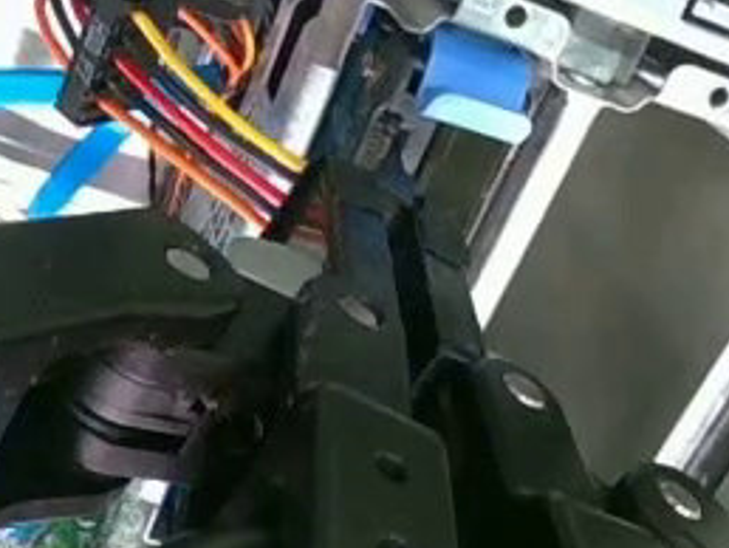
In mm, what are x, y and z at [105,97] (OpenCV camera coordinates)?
(-39, -26, 166)

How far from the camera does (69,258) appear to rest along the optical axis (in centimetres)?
10.2

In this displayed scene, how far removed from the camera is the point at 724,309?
21.0cm

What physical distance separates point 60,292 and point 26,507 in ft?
0.09

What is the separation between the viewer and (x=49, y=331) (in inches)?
3.62

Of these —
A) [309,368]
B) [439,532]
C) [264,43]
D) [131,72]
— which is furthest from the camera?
[264,43]

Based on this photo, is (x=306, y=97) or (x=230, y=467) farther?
(x=306, y=97)

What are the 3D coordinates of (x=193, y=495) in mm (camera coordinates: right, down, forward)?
(-18, 23, 114)

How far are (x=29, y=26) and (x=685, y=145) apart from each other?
17.7 centimetres

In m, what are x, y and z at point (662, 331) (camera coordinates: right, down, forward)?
(0.061, 0.012, 0.233)

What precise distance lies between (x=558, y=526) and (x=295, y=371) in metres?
0.03

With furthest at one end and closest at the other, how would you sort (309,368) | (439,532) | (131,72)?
(131,72), (309,368), (439,532)

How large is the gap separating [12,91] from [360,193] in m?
0.08

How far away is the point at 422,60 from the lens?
0.553 feet

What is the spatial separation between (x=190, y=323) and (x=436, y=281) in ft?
0.14

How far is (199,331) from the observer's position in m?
0.11

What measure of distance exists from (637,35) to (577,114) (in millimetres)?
14

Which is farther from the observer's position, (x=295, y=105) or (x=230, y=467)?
(x=295, y=105)

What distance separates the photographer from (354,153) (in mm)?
178

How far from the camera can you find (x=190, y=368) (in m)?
0.11

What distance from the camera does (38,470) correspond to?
0.11 m

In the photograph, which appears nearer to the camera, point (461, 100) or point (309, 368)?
point (309, 368)

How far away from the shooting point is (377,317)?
125mm
